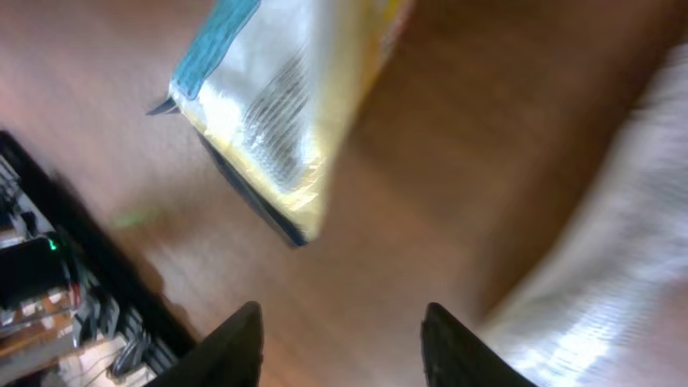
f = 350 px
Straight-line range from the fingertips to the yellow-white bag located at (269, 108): 103 millimetres.
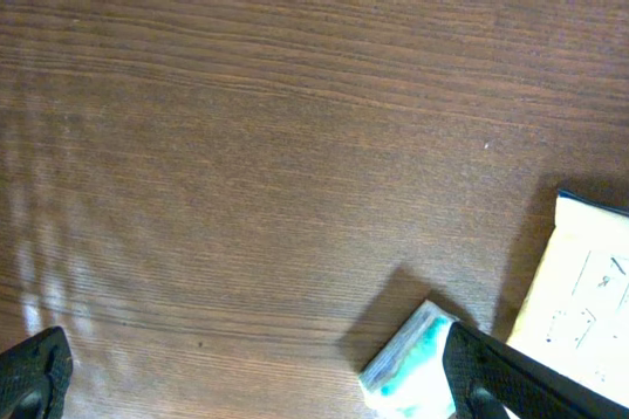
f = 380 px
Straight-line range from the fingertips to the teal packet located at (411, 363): 185 millimetres.
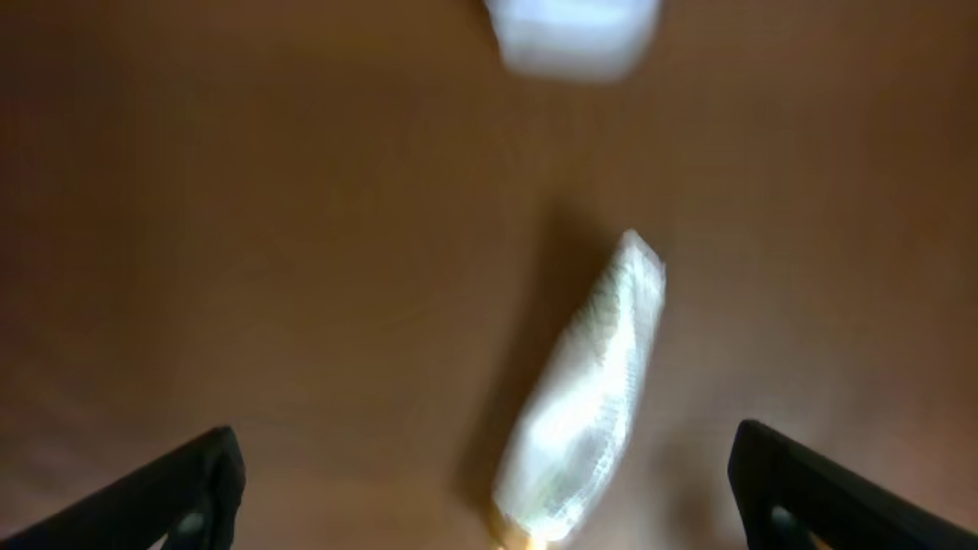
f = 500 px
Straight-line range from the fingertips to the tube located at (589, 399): 211 millimetres.
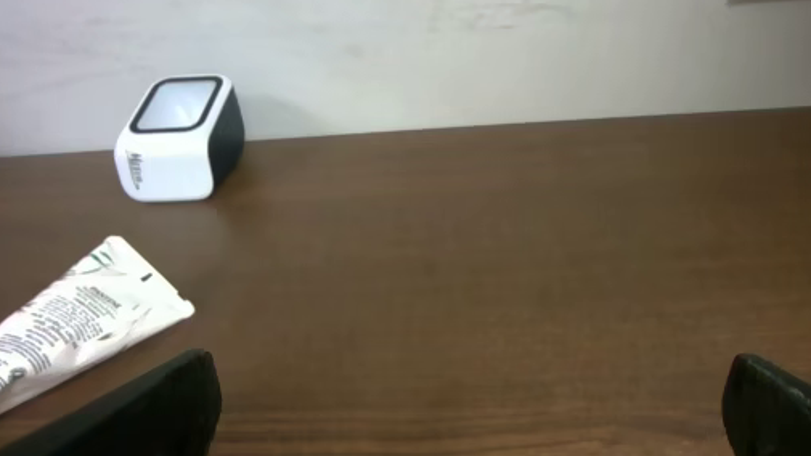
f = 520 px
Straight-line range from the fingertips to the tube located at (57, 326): 326 millimetres.
